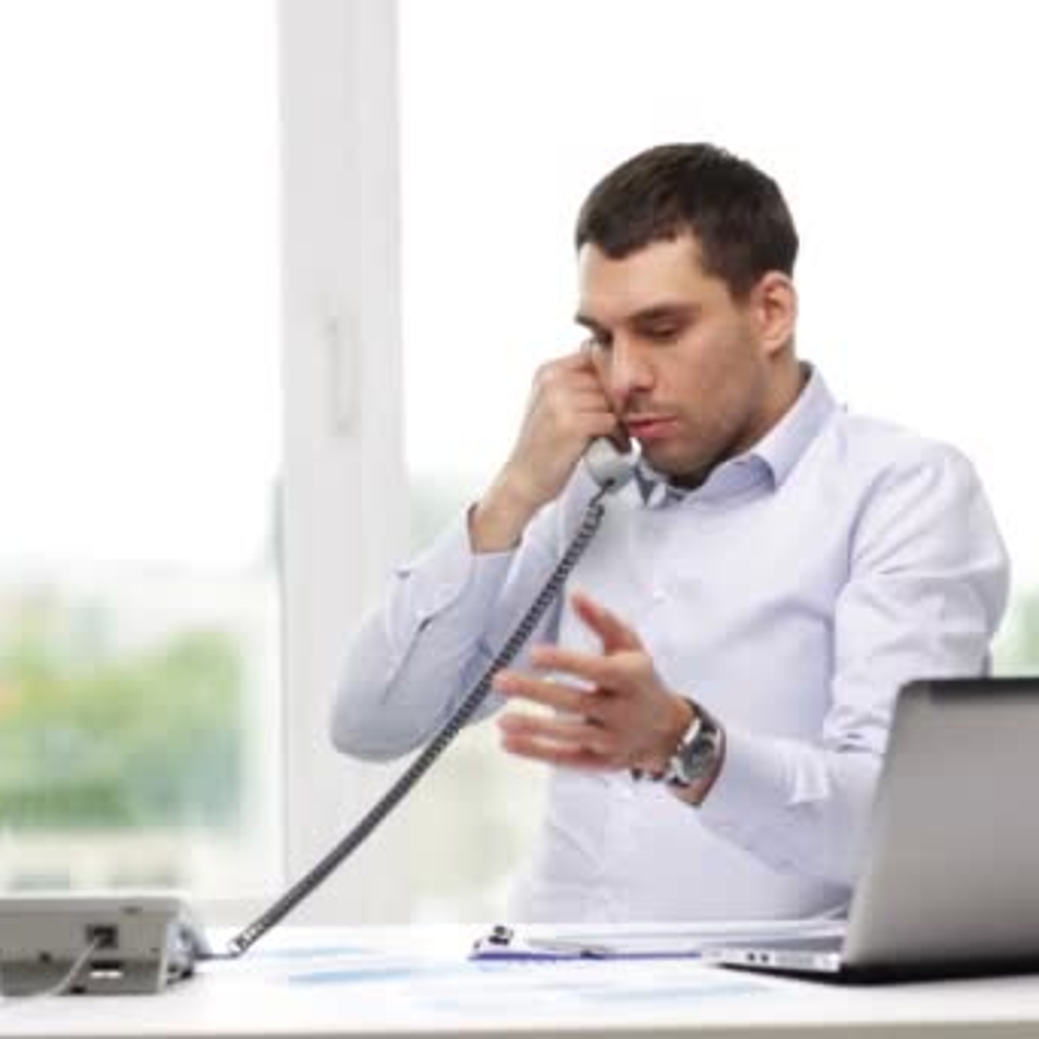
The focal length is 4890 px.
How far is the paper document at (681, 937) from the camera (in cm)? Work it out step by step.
Opposite edges: (472, 944), (843, 937)
Physical span ≈ 28.0 cm
Span in pixels = √((843 - 472)² + (944 - 937)²) = 371 px
Distance = focal length × physical span / span in pixels = 4890 × 28.0 / 371 = 369.1 cm
